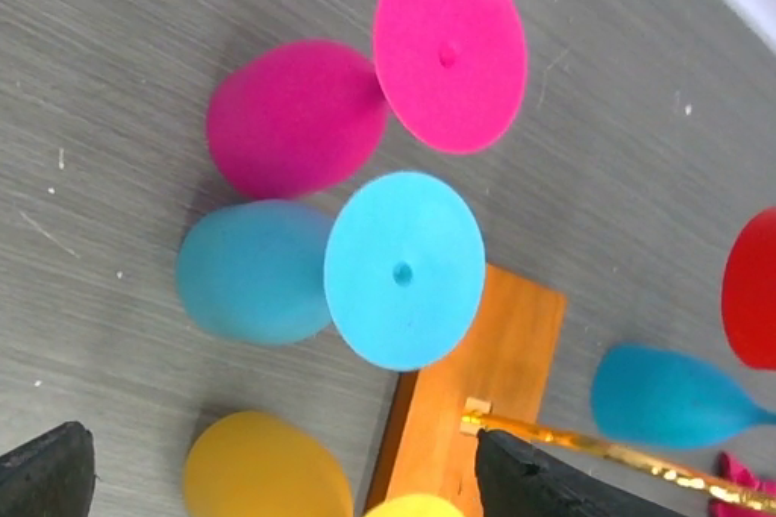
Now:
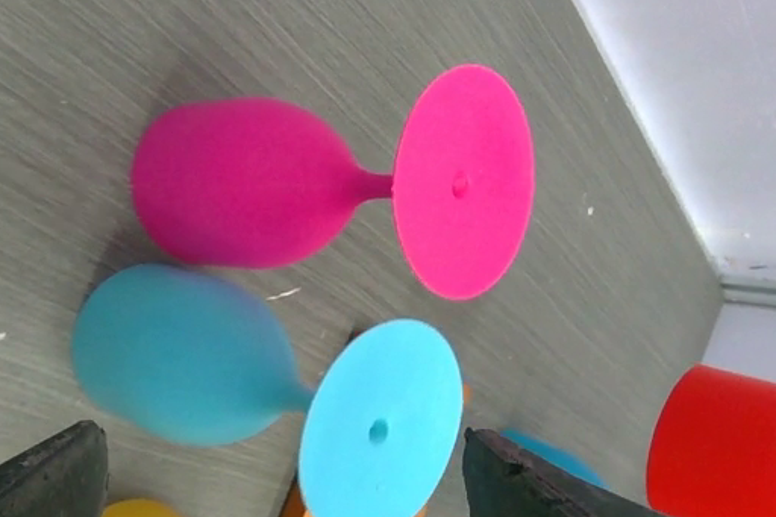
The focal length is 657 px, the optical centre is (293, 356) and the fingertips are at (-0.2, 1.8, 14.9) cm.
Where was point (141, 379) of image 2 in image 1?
[230, 297]
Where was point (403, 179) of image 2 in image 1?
[387, 59]
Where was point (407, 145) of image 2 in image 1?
[384, 27]
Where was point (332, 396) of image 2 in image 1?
[348, 241]
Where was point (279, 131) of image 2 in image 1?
[305, 61]
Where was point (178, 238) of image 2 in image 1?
[247, 176]
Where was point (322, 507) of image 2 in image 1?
[361, 344]
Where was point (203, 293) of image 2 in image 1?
[265, 211]
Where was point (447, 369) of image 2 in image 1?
[462, 217]
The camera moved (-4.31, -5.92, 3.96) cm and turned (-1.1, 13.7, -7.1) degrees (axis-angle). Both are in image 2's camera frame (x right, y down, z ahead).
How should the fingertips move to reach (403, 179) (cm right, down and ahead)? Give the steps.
Match in image 1: (387, 59)
Lens distortion: small
With the camera's turn undone = (387, 59) rotated by (1.1, -13.7, 7.1) degrees = (266, 52)
Shift in x = 266 − 403 = -137 px
Pixels from centre = 266 − 293 = -27 px
Depth = (focal length × move right − pixels from centre × move ahead) / shift = (657 × (-4.31) − (-27) × 3.96) / (-137) = (-2831.67 − (-106.92)) / (-137) = -2724.75 / (-137) = 19.9 cm
Right of the camera = (x − centre x) × depth / focal length = (403 − 293) × 19.9 / 657 = 3.3 cm
Down from the camera = (y − centre y) × depth / focal length = (179 − 356) × 19.9 / 657 = -5.4 cm
Offset = (right, down, depth) − fingertips = (3.3, -5.4, 19.9) − (-0.2, 1.8, 14.9) = (3.5, -7.2, 5.0) cm
Between the fingers? no
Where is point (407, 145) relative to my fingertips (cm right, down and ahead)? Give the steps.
Match in image 1: (384, 27)
Lens distortion: small
With the camera's turn undone = (384, 27) rotated by (1.1, -13.7, 7.1) degrees = (267, 19)
Shift in x = 267 − 407 = -140 px
Pixels from centre = 267 − 293 = -26 px
Depth = (focal length × move right − pixels from centre × move ahead) / shift = (657 × (-4.31) − (-26) × 3.96) / (-140) = (-2831.67 − (-102.96)) / (-140) = -2728.71 / (-140) = 19.5 cm
Right of the camera = (x − centre x) × depth / focal length = (407 − 293) × 19.5 / 657 = 3.4 cm
Down from the camera = (y − centre y) × depth / focal length = (145 − 356) × 19.5 / 657 = -6.3 cm
Offset = (right, down, depth) − fingertips = (3.4, -6.3, 19.5) − (-0.2, 1.8, 14.9) = (3.6, -8.1, 4.6) cm
Between the fingers? no
